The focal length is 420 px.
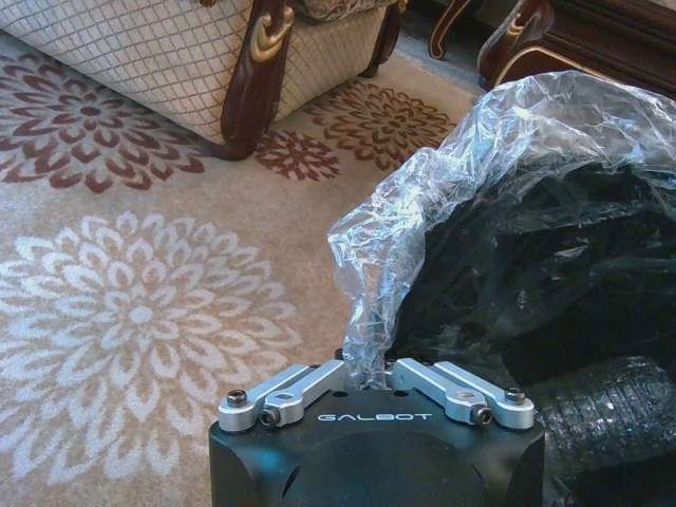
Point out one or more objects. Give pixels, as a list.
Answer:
- trash bin (560, 306)

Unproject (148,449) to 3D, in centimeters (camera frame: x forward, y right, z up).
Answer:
(48.5, -22.5, -22.4)

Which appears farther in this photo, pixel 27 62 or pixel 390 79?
pixel 390 79

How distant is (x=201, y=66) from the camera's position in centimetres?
77.0

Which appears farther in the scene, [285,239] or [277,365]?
[285,239]

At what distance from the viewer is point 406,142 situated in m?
1.250

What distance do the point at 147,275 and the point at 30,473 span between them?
0.298 m

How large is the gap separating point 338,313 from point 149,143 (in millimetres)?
566

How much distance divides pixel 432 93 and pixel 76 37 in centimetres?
120.6

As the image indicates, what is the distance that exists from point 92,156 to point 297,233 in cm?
43.0

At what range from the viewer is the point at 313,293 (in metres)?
0.726

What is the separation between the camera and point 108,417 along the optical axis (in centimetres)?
49.6

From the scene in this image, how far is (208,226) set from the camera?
0.770 m

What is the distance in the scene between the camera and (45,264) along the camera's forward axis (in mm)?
617

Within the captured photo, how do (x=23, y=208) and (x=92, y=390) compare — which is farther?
(x=23, y=208)

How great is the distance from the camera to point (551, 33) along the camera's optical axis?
663 mm

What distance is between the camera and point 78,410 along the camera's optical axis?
1.617 feet

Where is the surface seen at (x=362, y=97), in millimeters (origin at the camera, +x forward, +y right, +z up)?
(1401, 76, 544)
